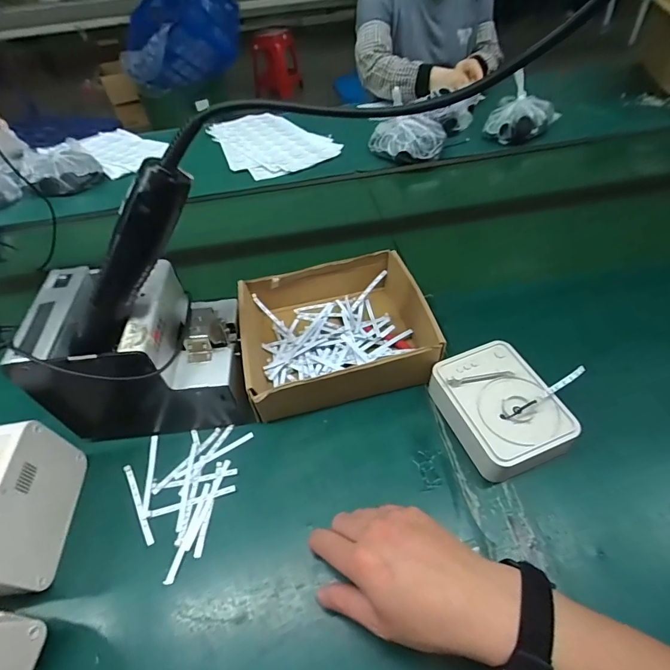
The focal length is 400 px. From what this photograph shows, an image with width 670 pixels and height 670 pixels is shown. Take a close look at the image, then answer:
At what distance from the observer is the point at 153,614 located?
0.341 meters

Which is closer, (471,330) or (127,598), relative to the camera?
(127,598)

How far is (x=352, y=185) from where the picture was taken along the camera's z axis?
796 millimetres

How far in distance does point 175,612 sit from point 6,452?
19.9 centimetres

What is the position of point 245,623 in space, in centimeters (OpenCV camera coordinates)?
(-7.5, 24.2, 33.4)

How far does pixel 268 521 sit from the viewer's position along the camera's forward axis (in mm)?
381

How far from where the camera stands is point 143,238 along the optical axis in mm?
313

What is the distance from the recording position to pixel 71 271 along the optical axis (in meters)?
0.408

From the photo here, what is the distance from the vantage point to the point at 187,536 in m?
0.378

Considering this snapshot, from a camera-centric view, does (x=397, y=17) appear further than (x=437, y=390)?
Yes

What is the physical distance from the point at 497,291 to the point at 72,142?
3.263ft

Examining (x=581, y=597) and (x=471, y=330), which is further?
(x=471, y=330)

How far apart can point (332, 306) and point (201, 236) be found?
424mm

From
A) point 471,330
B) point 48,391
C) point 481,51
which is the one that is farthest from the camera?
point 481,51

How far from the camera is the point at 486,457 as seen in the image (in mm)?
374

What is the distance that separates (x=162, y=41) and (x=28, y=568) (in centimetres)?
276.7

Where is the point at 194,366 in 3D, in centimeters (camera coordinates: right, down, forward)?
(-14.3, 3.2, 40.5)

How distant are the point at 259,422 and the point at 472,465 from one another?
230mm

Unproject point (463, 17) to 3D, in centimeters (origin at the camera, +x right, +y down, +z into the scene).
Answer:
(36.1, -88.9, 111.7)

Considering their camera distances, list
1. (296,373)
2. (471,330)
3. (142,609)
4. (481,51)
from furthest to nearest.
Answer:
1. (481,51)
2. (471,330)
3. (296,373)
4. (142,609)

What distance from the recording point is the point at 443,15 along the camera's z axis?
43.66 inches

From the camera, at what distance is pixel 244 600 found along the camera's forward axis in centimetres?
34.4

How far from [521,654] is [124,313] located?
38.4 centimetres
